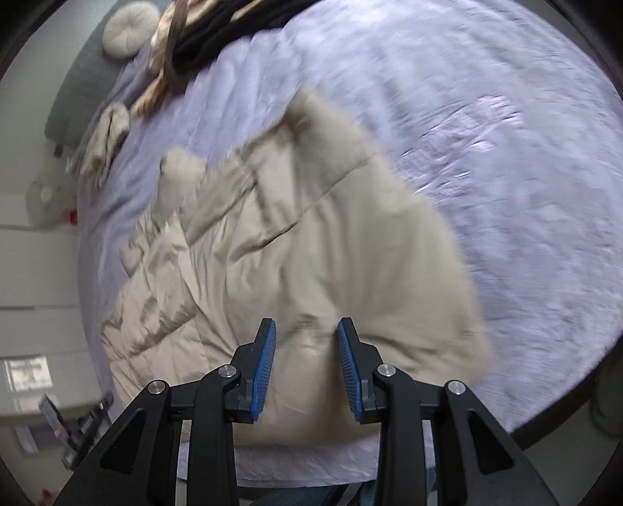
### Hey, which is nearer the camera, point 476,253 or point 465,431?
point 465,431

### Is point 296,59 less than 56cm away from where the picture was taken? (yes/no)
yes

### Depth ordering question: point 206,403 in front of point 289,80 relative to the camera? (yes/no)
yes

